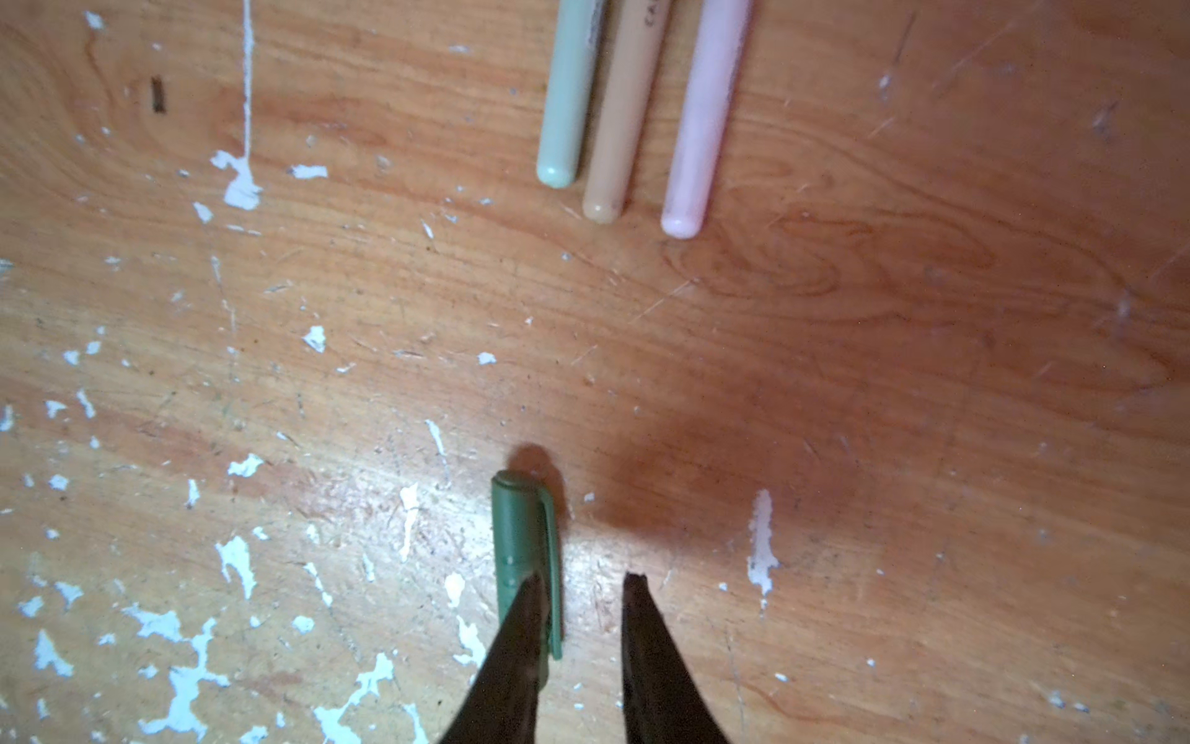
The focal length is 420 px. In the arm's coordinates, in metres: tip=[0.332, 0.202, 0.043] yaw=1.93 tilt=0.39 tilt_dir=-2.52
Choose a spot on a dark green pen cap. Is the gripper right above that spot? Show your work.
Dark green pen cap: at (522, 502)
Where the gripper would land: (587, 535)
Error right in the image ≈ -0.018 m
Error up in the image ≈ 0.013 m
Image right, in the arm's axes = (cos(yaw), sin(yaw)) = (cos(1.93), sin(1.93)) = (-0.352, 0.936)
Image up, in the arm's axes = (-sin(yaw), cos(yaw)) = (-0.936, -0.352)
Move = error right · image right + error up · image up = -0.018 · (-0.352, 0.936) + 0.013 · (-0.936, -0.352) = (-0.006, -0.021) m
Goal = tip + move = (0.332, 0.202) + (-0.006, -0.021) = (0.326, 0.181) m
Distance to move = √((-0.006)² + (-0.021)²) = 0.022 m
Lined up (within 0.02 m)? 0.022 ≥ 0.02, so no
